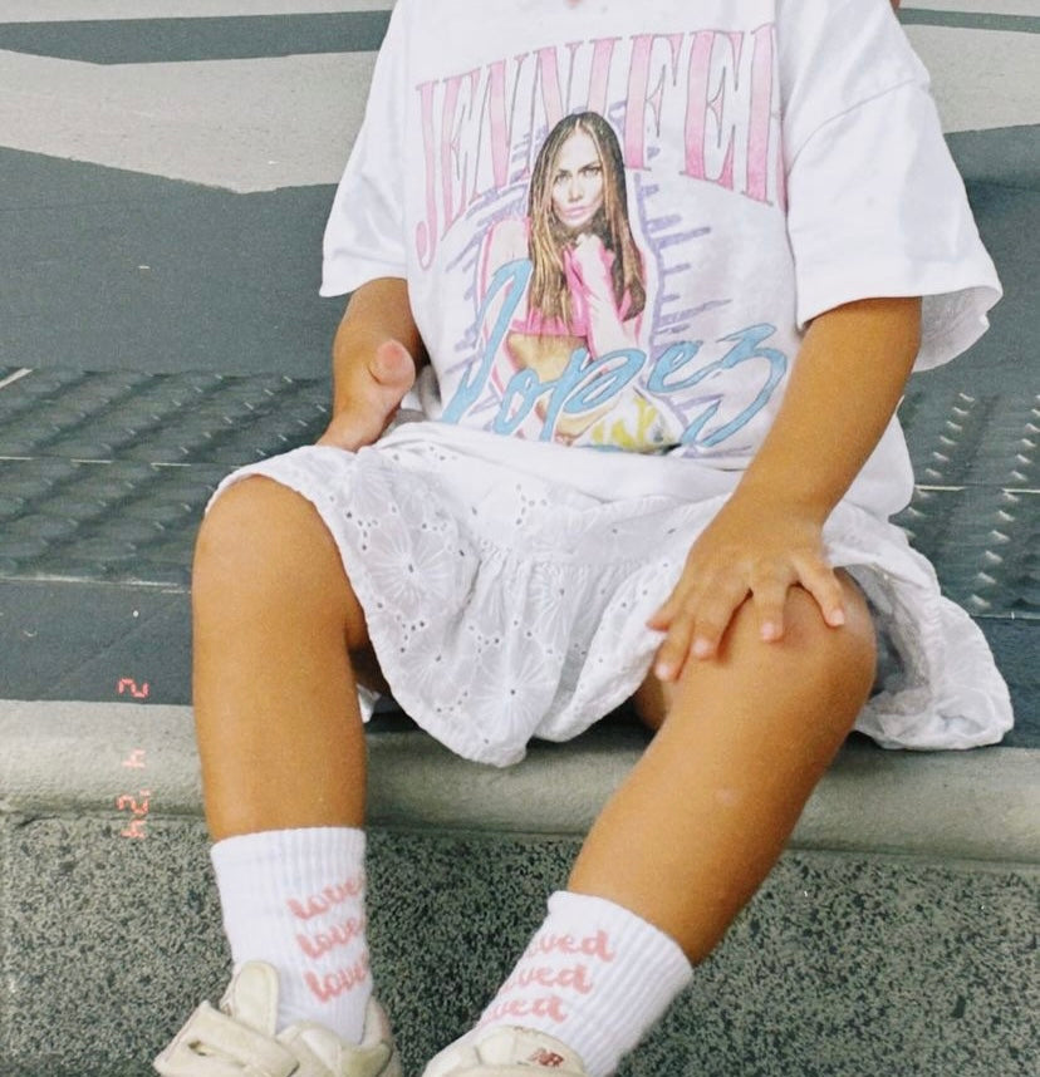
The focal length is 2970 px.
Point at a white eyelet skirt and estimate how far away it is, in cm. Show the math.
Pixel: (582, 593)
Edge pixels: (217, 492), (1002, 680)
Size in pixels = √((1002 - 217)² + (680 - 492)²) = 807 px
Physical size ≈ 36.3 cm
Depth = focal length · physical size / size in pixels = 2970 · 36.3 / 807 = 133.6 cm
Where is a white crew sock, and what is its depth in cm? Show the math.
Pixel: (302, 920)
Edge pixels: (266, 832), (349, 1041)
Size in pixels = √((349 - 266)² + (1041 - 832)²) = 225 px
Physical size ≈ 9.5 cm
Depth = focal length · physical size / size in pixels = 2970 · 9.5 / 225 = 125.4 cm
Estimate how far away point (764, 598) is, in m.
1.232
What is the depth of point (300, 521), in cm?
130.4
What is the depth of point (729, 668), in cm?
122.8
